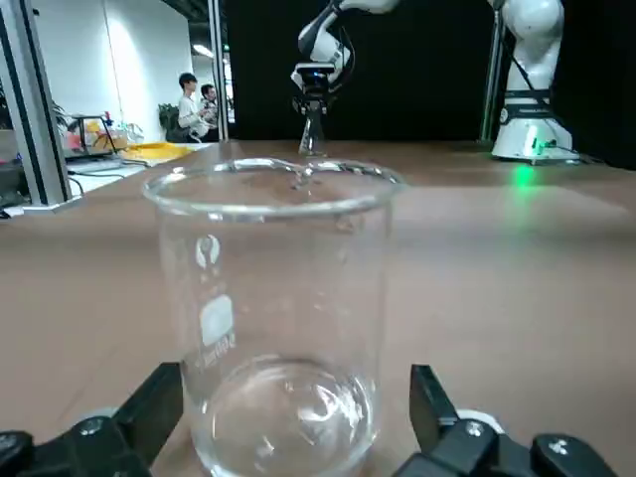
From where the camera stands, is the point at (569, 120) or the point at (620, 249) closer? -> The point at (620, 249) is in front.
From where the camera stands, is the point at (42, 66) or the point at (542, 239) closer? -> The point at (542, 239) is in front.
From where the camera stands, is the point at (302, 439) or the point at (477, 206) closer? -> The point at (302, 439) is in front.
